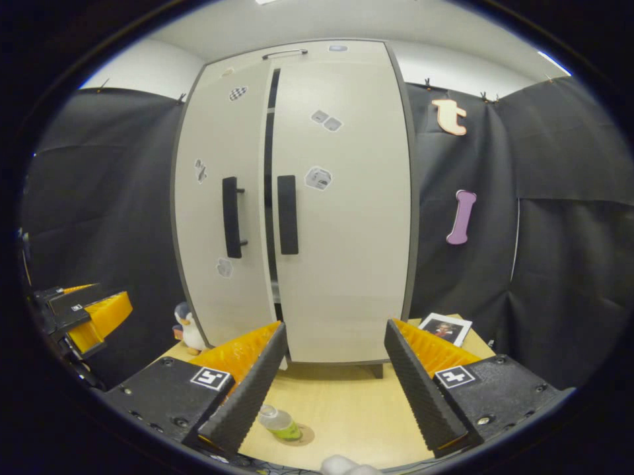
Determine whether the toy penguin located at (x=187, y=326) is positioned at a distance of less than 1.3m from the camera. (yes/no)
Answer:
yes
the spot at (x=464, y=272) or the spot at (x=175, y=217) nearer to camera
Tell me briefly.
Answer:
It's the spot at (x=175, y=217).
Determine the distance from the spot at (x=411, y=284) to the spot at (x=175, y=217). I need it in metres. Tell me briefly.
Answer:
They're about 0.516m apart.
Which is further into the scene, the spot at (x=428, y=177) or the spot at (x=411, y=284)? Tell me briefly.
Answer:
The spot at (x=428, y=177), I'd say.
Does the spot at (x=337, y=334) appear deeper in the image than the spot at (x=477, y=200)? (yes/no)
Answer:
no
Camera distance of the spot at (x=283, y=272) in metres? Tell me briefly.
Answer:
Maybe 0.379m.
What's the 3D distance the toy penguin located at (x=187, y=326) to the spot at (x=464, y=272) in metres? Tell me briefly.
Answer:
Just about 1.258m.
